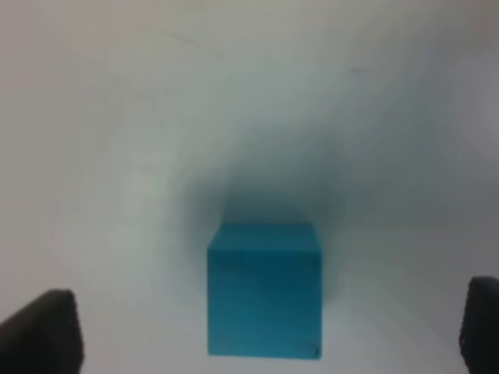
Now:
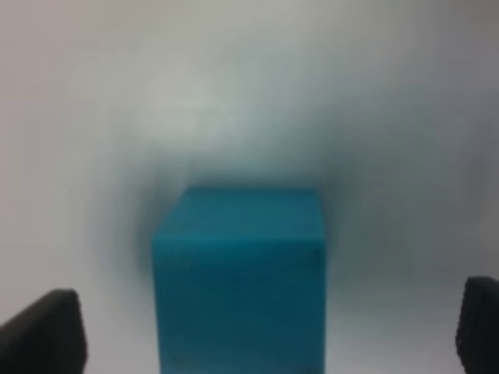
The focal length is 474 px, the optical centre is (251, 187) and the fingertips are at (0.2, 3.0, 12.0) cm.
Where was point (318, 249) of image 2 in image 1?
[316, 258]
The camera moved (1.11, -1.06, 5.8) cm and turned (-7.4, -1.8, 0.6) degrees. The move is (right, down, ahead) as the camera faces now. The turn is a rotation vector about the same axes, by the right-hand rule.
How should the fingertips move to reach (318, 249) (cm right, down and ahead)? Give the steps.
Match in image 1: (316, 258)
Lens distortion: small
Without the rotation = (316, 258) rotated by (7.4, 1.8, -0.6) degrees = (331, 196)
Parallax in y = 196 - 249 = -53 px
Pixels from centre = 196 - 187 = 9 px
Depth = (focal length * move down - pixels from centre * move ahead) / parallax = (474 * (-1.06) - 9 * 5.8) / (-53) = (-502.44 - 52.2) / (-53) = -554.64 / (-53) = 10.5 cm
Right of the camera = (x - centre x) * depth / focal length = (318 - 251) * 10.5 / 474 = 1.5 cm
Down from the camera = (y - centre y) * depth / focal length = (249 - 187) * 10.5 / 474 = 1.4 cm
Offset = (right, down, depth) - fingertips = (1.5, 1.4, 10.5) - (0.2, 3.0, 12.0) = (1.3, -1.6, -1.5) cm
If I closed now, would that point be between the fingertips? no
